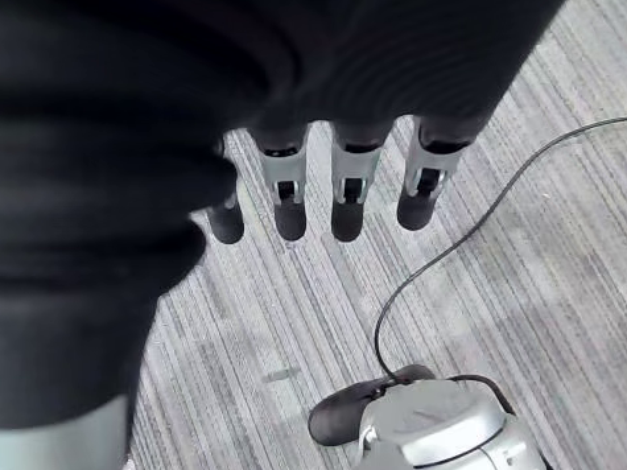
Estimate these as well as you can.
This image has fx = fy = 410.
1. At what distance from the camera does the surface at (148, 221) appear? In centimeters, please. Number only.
6.3
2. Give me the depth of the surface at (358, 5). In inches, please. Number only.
2.7
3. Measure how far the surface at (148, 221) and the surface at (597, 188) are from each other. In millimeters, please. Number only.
681
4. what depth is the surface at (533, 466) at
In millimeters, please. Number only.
245
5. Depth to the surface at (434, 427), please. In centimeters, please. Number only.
25.4
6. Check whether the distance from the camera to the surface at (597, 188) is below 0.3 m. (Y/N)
N
